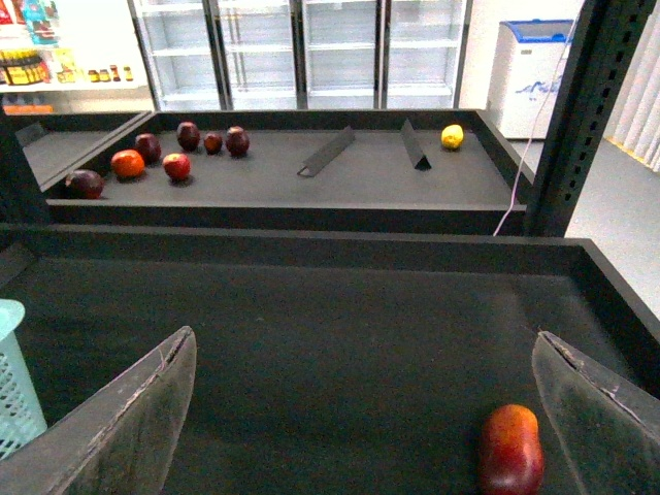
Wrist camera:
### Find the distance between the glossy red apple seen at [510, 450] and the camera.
438mm.

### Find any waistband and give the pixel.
I don't see any waistband in this image.

